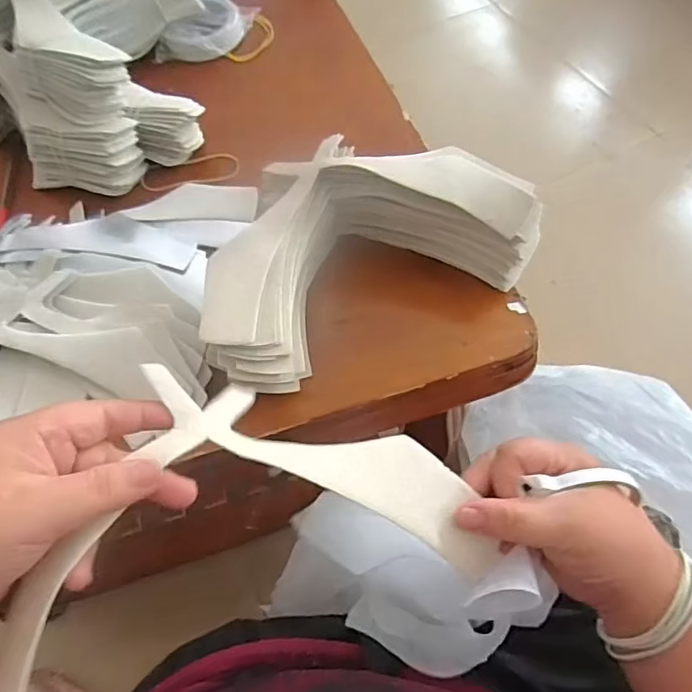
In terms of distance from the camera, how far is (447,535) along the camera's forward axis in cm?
32.0

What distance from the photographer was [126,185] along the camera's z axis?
1.792ft

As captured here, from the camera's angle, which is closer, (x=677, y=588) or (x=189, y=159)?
(x=677, y=588)

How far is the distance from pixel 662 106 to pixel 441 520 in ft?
6.33

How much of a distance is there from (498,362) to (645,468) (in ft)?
0.78

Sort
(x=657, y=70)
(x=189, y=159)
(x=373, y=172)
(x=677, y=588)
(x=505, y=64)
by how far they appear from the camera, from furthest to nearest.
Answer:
(x=657, y=70) > (x=505, y=64) > (x=189, y=159) > (x=373, y=172) > (x=677, y=588)

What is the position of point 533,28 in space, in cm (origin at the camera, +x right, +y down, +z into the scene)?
(64.7, -109.7, 191.1)

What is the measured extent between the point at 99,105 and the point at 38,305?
19.3cm

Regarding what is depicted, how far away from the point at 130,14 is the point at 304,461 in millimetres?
584

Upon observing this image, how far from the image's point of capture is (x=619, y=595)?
0.31 m

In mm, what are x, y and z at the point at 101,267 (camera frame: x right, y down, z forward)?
(-214, -69, 476)

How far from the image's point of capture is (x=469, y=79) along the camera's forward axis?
4.916 feet

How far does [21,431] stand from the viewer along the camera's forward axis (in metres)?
0.25

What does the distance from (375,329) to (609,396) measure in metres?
0.35

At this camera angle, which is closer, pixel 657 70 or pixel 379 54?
pixel 657 70

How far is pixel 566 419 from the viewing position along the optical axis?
2.249 feet

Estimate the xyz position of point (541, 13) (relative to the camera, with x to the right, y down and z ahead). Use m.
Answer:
(0.662, -1.128, 1.874)

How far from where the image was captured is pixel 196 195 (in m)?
0.55

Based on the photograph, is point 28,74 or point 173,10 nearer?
point 28,74

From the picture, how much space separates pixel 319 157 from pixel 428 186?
97 millimetres

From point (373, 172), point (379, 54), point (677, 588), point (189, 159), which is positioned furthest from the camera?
point (379, 54)

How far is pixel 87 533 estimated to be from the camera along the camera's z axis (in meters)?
0.25

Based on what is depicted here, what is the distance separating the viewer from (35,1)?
0.49m
